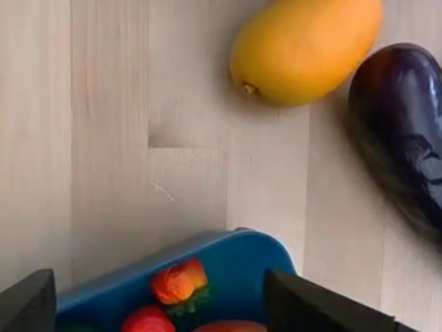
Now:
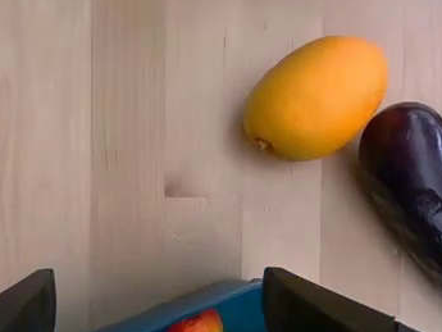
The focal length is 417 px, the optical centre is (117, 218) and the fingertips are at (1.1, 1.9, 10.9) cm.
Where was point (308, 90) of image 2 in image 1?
[299, 30]
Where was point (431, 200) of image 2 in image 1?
[420, 146]
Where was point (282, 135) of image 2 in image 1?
[271, 80]
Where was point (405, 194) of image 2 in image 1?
[394, 140]
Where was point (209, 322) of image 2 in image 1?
[193, 273]
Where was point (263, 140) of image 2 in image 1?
[250, 84]
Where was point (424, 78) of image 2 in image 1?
[419, 16]
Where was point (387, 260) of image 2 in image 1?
[373, 209]
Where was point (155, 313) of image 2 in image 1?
[138, 265]
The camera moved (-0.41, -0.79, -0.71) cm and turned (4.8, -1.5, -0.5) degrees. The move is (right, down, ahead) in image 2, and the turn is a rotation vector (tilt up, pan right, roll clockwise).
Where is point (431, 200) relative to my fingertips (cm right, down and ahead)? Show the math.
Same point in image 1: (420, 146)
Lens distortion: small
Without the rotation = (420, 146) rotated by (-4.8, 1.5, 0.5) degrees = (434, 183)
Parallax in y = 183 - 200 = -17 px
Pixels from centre = 183 - 218 = -35 px
Depth = (focal length * move down - pixels from centre * move ahead) / parallax = (417 * (-0.79) - (-35) * (-0.71)) / (-17) = (-329.43 - 24.85) / (-17) = -354.28 / (-17) = 20.8 cm
Right of the camera = (x - centre x) * depth / focal length = (431 - 117) * 20.8 / 417 = 15.7 cm
Down from the camera = (y - centre y) * depth / focal length = (200 - 218) * 20.8 / 417 = -0.9 cm
Offset = (right, down, depth) - fingertips = (15.7, -0.9, 20.8) - (1.1, 1.9, 10.9) = (14.6, -2.8, 9.9) cm
If I closed now, would that point be between the fingertips? no
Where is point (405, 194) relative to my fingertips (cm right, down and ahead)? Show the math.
Same point in image 1: (394, 140)
Lens distortion: small
Without the rotation = (394, 140) rotated by (-4.8, 1.5, 0.5) degrees = (407, 177)
Parallax in y = 177 - 194 = -17 px
Pixels from centre = 177 - 218 = -41 px
Depth = (focal length * move down - pixels from centre * move ahead) / parallax = (417 * (-0.79) - (-41) * (-0.71)) / (-17) = (-329.43 - 29.11) / (-17) = -358.54 / (-17) = 21.1 cm
Right of the camera = (x - centre x) * depth / focal length = (405 - 117) * 21.1 / 417 = 14.6 cm
Down from the camera = (y - centre y) * depth / focal length = (194 - 218) * 21.1 / 417 = -1.2 cm
Offset = (right, down, depth) - fingertips = (14.6, -1.2, 21.1) - (1.1, 1.9, 10.9) = (13.5, -3.1, 10.2) cm
If I closed now, would that point be between the fingertips? no
